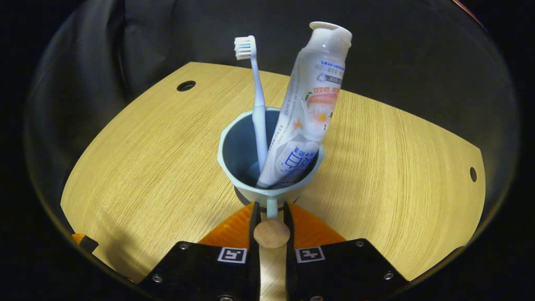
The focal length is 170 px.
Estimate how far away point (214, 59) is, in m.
0.42
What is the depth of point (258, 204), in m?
0.13
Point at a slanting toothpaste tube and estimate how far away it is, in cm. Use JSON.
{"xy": [314, 86], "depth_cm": 9.5}
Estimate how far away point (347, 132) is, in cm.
27.6
